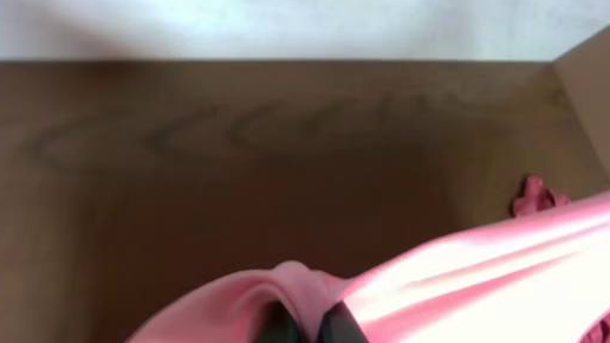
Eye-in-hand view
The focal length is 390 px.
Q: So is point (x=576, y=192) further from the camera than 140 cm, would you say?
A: No
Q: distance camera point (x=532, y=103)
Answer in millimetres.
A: 782 mm
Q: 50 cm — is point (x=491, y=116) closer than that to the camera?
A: No
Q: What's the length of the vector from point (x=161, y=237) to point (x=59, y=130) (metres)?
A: 0.149 m
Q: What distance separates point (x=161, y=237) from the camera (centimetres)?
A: 39.2 cm
